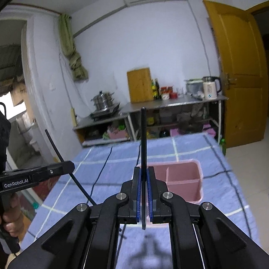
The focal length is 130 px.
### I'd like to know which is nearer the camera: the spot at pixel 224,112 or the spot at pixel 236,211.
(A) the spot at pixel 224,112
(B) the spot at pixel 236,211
(B)

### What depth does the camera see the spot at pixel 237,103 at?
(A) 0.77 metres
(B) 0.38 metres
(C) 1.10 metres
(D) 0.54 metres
(C)

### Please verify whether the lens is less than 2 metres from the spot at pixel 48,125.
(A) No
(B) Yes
(B)

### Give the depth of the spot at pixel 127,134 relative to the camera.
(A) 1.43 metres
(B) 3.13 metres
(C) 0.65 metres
(A)

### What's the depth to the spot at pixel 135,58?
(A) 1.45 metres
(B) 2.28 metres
(A)

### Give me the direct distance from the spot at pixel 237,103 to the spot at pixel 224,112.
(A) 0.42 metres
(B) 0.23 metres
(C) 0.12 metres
(B)

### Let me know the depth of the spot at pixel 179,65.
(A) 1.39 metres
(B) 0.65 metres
(A)

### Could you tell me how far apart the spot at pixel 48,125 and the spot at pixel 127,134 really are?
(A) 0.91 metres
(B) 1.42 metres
(A)

